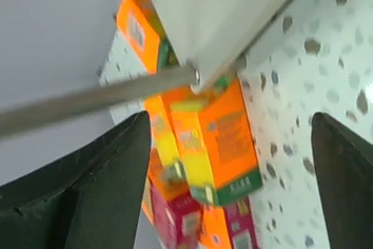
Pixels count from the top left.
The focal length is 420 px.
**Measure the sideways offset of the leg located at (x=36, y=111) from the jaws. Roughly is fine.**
Left: 0.17m.

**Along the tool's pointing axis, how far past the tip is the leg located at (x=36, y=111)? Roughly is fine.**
0.12m.

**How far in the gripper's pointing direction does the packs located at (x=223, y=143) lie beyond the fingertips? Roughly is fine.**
0.16m.

